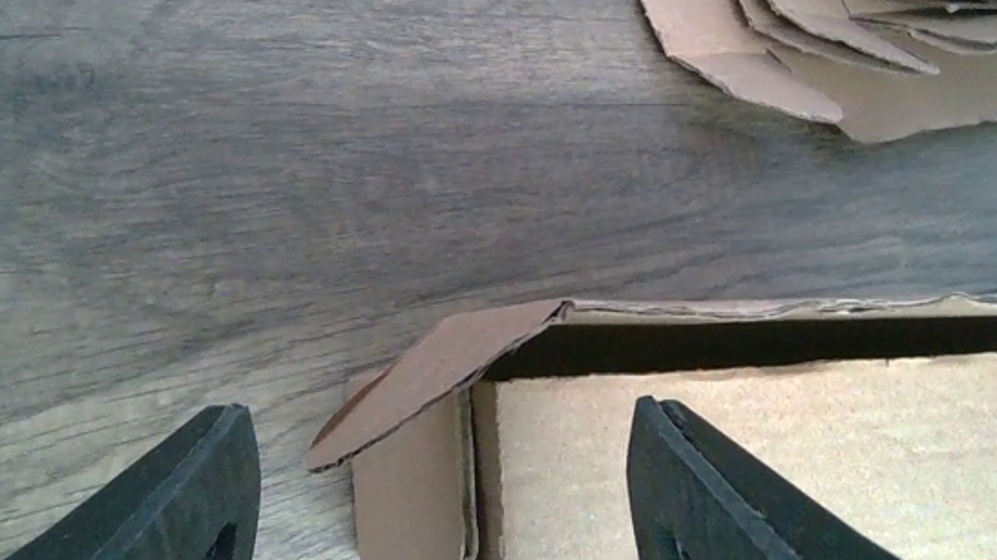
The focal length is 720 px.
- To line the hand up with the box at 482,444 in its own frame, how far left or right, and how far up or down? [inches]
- Right: 0.3 in; down: 0.8 in.
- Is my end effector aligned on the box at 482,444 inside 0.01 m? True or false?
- false
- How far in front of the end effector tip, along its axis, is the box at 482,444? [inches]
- 0.8 in.
